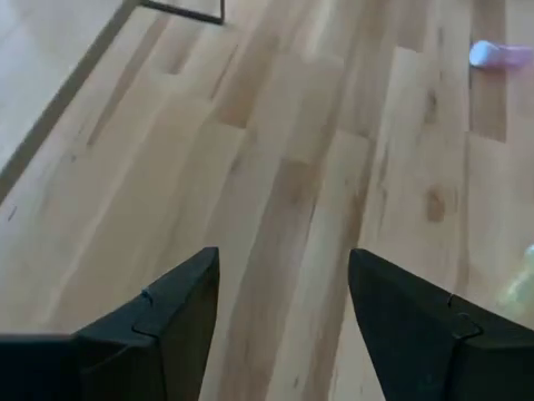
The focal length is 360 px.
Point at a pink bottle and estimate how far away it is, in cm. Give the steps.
Location: (492, 55)
Edges: (470, 53), (533, 57)
Size in pixels = √((533 − 470)² + (57 − 53)²) = 63 px
Actual size ≈ 7.3 cm
Distance from the camera = focal length × actual size ÷ size in pixels = 360 × 7.3 ÷ 63 = 41.7 cm
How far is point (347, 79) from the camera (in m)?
0.398
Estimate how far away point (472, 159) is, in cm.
36.0
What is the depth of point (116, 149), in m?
0.343
